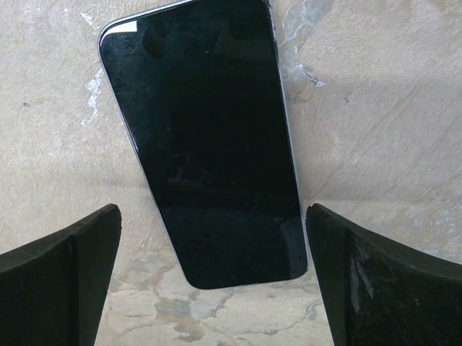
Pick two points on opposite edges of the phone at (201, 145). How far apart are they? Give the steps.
Actual size ≈ 7.0 cm
Endpoints: (137, 155), (289, 132)
Size in the image = √((289 − 137)² + (155 − 132)²) = 154 px
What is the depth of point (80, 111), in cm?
14.7
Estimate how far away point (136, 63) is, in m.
0.127
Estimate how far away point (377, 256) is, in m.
0.085
